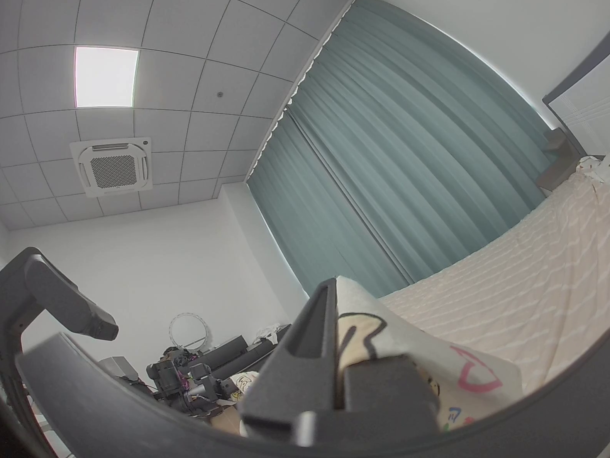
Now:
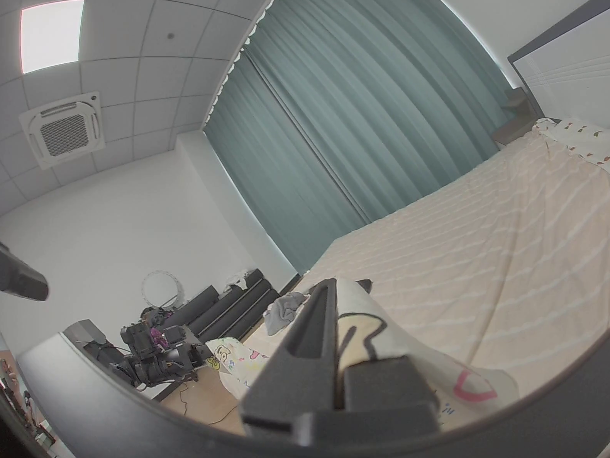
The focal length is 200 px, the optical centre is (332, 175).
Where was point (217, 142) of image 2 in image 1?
[259, 195]
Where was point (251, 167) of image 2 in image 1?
[291, 221]
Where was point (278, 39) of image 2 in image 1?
[318, 99]
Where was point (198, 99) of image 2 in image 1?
[244, 154]
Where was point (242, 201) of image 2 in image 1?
[280, 254]
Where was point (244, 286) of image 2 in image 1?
[274, 341]
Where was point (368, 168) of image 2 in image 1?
[410, 225]
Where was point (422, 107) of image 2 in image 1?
[462, 160]
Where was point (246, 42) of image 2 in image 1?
[289, 102]
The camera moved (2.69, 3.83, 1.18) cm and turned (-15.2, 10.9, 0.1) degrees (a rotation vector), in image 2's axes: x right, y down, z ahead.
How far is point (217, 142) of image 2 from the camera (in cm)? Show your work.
Match in image 1: (259, 195)
Lens distortion: too large to triangulate
Depth by eye ≈ 288.1 cm
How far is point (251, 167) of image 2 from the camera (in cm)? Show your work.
Match in image 1: (291, 221)
Lens distortion: small
Without the rotation = (291, 221) rotated by (15.2, -10.9, -0.1) degrees = (251, 168)
Parallax in y = 168 - 167 = 1 px, too small to triangulate
Depth by eye ≈ 264.1 cm
